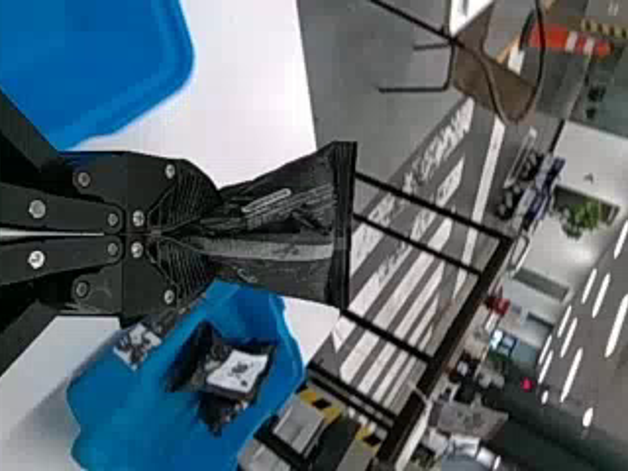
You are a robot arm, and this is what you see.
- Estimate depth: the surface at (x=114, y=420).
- I'd say 0.37 meters.
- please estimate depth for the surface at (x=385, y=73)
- Maybe 2.24 meters.
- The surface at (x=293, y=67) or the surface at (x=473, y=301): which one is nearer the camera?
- Pretty sure it's the surface at (x=293, y=67).
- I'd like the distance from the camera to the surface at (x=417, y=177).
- Somewhere near 3.27 meters.
